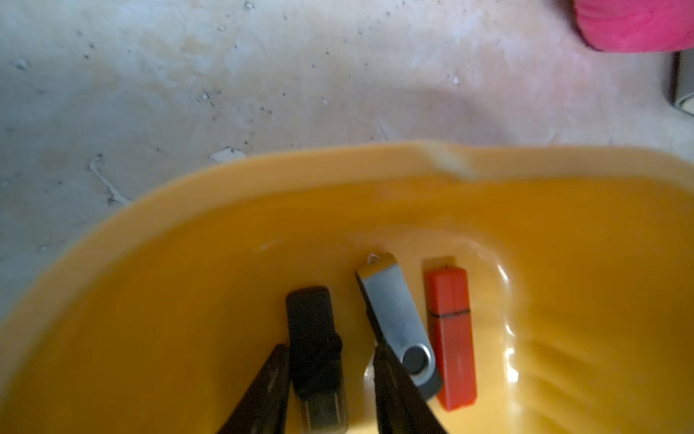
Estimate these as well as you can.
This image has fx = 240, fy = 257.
**If I want the fingers aimed exactly at the red swivel drive located at [446, 281], how do I shift them without going forward (cm)? Answer in a sentence.**
Aiming the tool tip at the red swivel drive located at [446, 281] without moving forward requires 4.6 cm to the right and 1.9 cm up.

**In this picture, how far from the camera is the red swivel drive located at [446, 281] (cm)? Answer in a sentence.**
The red swivel drive located at [446, 281] is at a depth of 10.2 cm.

